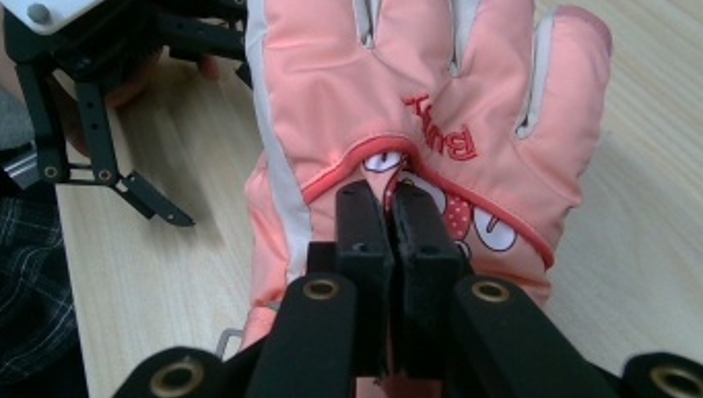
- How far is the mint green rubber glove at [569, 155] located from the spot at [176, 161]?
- Not in this picture
- Need depth of the spot at [161, 137] from the camera.
- Around 27.7 cm
- Report the point-to-point distance between the puffy pink winter glove at [415, 112] and the spot at [254, 141].
- Around 17.1 cm
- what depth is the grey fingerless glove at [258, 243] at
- Not in frame
